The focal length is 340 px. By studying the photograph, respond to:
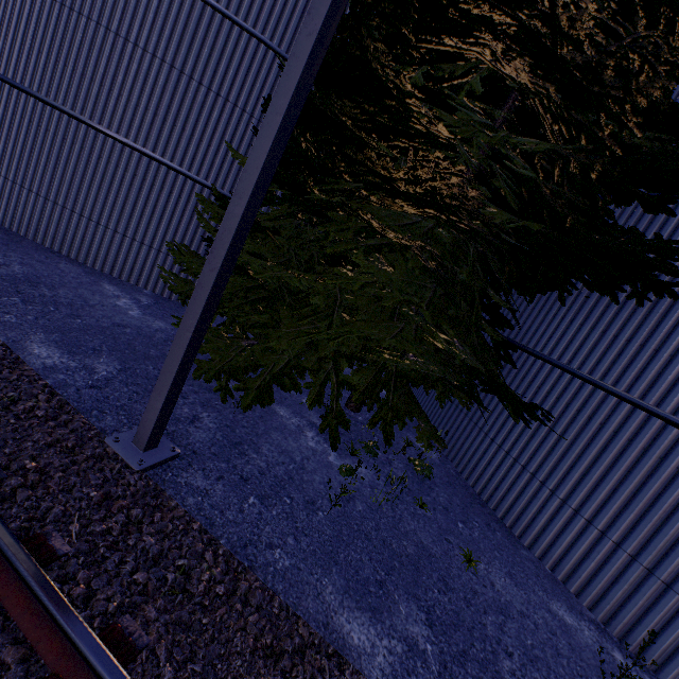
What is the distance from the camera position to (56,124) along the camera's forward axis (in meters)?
6.96

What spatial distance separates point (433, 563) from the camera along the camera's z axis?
4.05 metres

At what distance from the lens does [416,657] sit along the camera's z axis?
9.46ft

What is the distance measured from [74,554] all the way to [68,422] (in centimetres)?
153

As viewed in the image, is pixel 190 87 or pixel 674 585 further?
pixel 190 87

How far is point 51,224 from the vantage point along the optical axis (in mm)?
7402

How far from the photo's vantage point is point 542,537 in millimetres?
5305

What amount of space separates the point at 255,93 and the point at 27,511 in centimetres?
815

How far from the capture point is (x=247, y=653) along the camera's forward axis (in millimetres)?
2221

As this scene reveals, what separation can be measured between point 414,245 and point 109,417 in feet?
12.2

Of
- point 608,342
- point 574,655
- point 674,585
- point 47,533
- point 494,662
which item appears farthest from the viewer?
point 608,342

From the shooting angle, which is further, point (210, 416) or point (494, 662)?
point (210, 416)

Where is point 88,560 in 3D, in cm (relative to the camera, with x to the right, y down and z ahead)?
(-164, 145, 222)

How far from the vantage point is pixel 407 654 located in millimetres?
2873

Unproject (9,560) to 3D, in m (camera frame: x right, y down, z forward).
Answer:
(-1.82, 1.22, 1.87)

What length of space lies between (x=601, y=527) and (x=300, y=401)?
495 cm

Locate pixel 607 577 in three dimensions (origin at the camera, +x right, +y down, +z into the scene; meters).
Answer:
(3.65, 3.24, 4.62)

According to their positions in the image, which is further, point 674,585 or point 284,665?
point 674,585

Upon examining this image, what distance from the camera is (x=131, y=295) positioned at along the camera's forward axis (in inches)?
285

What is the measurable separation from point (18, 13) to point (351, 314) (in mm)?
8896

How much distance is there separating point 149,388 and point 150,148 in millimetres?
5593

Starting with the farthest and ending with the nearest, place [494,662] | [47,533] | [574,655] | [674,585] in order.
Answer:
[674,585], [574,655], [494,662], [47,533]

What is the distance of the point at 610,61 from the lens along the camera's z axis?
304cm
